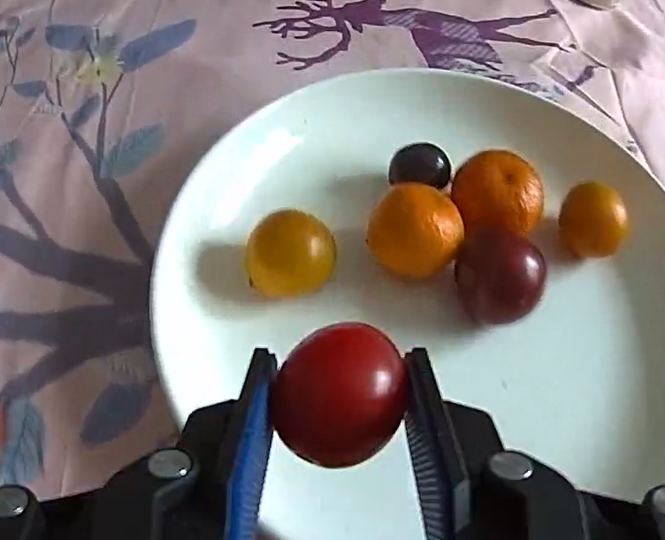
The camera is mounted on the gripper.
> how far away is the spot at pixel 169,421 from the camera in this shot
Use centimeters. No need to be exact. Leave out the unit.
21
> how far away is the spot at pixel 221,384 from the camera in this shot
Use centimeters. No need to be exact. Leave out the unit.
20
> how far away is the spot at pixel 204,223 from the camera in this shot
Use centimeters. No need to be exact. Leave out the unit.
23
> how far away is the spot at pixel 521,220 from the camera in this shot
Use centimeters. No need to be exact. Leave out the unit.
23
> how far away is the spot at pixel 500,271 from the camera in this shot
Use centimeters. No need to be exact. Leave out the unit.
21
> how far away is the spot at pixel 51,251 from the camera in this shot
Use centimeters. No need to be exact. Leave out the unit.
25
